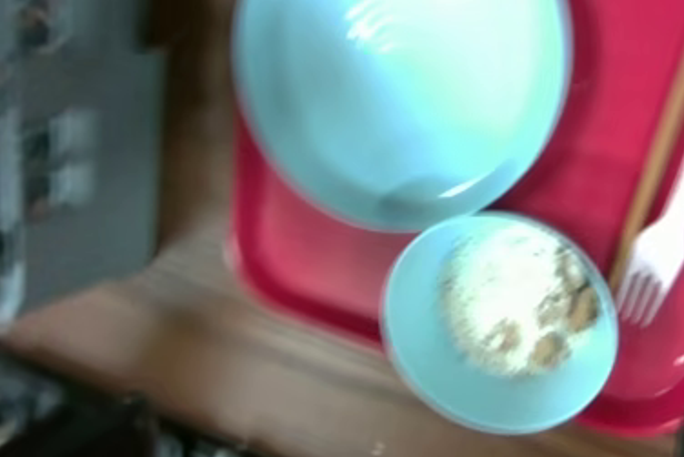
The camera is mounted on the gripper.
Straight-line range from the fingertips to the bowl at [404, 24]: 0.261 metres.
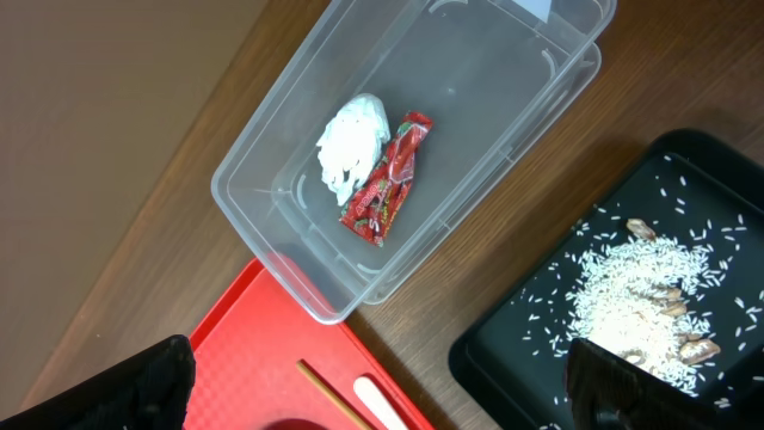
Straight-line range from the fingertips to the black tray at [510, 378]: 0.308 metres.
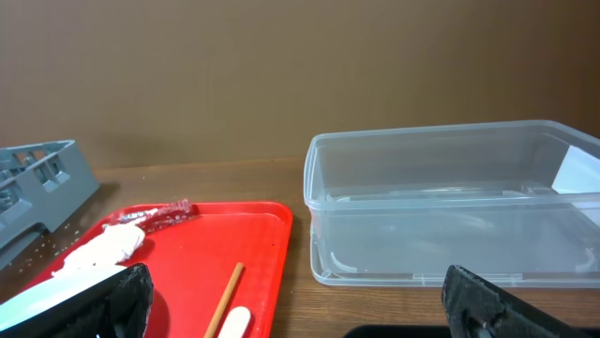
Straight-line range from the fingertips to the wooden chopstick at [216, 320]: 0.237 metres.
